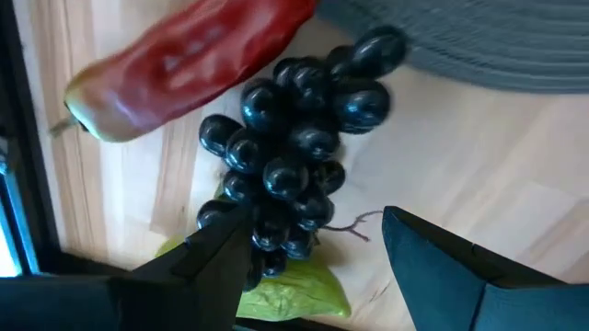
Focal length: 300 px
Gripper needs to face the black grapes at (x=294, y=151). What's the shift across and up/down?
Left 0.011 metres, then up 0.024 metres
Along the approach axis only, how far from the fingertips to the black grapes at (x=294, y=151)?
0.009 metres
